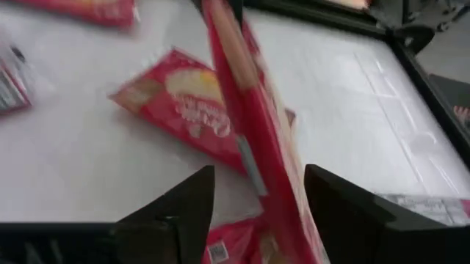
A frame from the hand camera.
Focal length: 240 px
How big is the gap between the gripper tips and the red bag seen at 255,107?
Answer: Roughly 0.036 meters.
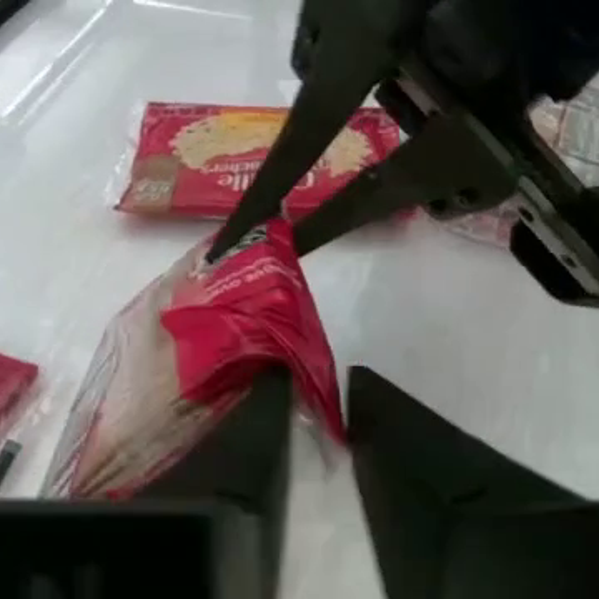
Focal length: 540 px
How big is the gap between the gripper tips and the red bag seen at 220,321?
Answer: Roughly 0.030 meters.
